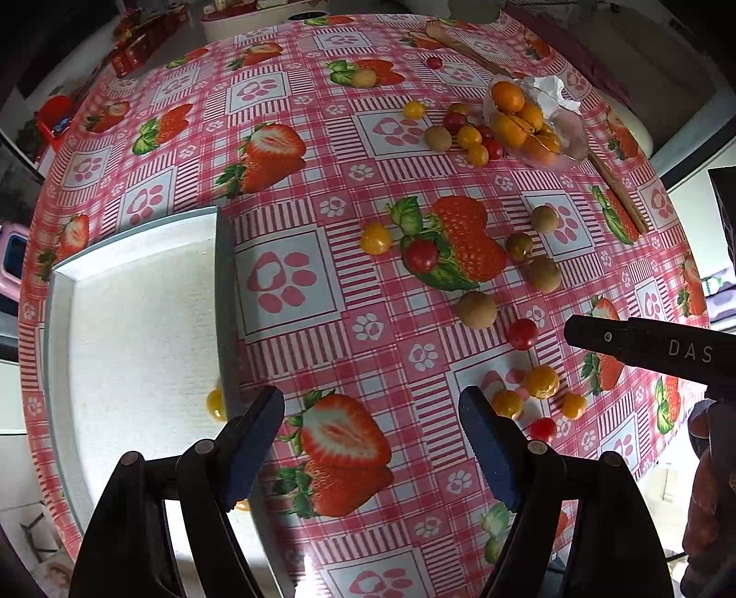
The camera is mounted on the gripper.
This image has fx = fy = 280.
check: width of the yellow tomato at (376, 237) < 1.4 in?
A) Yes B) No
A

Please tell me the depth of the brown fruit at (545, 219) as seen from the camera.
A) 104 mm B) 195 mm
B

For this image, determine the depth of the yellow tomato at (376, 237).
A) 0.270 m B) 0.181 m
B

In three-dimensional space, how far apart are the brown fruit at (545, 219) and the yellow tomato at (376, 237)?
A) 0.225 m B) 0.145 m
B

